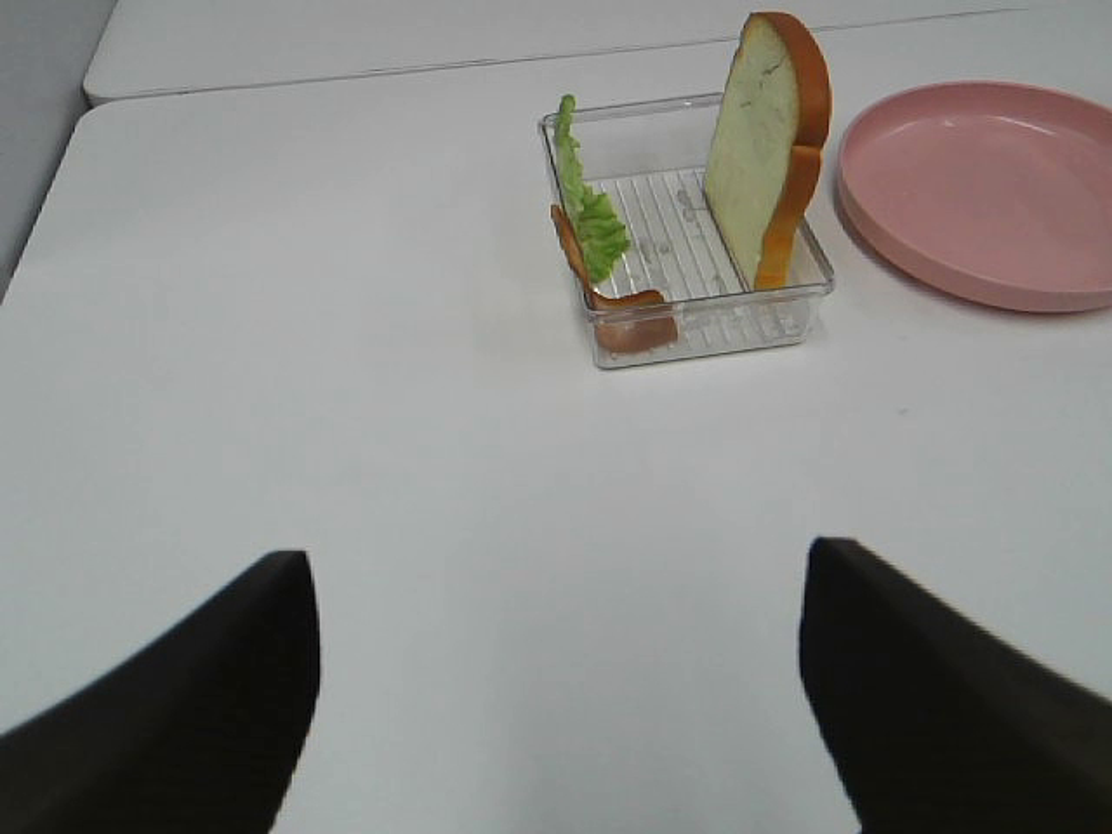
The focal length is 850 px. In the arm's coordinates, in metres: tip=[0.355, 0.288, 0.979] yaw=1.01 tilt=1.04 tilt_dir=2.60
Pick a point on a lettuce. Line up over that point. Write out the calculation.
Lettuce: at (600, 233)
Spot straight below the gripper: below the image
Error right in the image ≈ 0.026 m
Error up in the image ≈ 0.359 m
Image right, in the arm's axes = (cos(yaw), sin(yaw)) = (cos(1.01), sin(1.01)) = (0.532, 0.847)
Image up, in the arm's axes = (-sin(yaw), cos(yaw)) = (-0.847, 0.532)
Move = error right × image right + error up × image up = 0.026 × (0.532, 0.847) + 0.359 × (-0.847, 0.532) = (-0.290, 0.213) m
Target = tip + move = (0.355, 0.288) + (-0.290, 0.213) = (0.065, 0.501) m
Distance to move = √((-0.290)² + 0.213²) = 0.360 m
Already lined up (within 0.02 m)? 0.360 ≥ 0.02, so no
